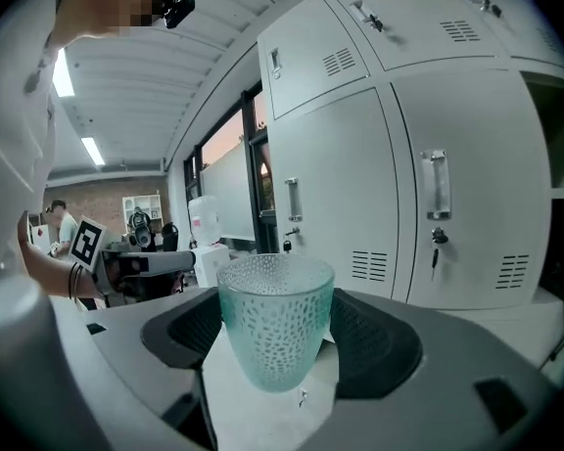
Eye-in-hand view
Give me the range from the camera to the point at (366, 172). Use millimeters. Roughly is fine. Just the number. 241
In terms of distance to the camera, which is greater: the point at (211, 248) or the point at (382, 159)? point at (211, 248)
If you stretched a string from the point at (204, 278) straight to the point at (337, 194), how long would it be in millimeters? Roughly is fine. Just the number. 1348
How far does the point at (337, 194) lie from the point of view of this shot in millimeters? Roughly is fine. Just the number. 287
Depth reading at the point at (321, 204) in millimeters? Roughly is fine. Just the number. 316
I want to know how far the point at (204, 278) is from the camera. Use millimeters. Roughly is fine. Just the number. 1208
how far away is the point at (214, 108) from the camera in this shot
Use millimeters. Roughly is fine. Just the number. 1518
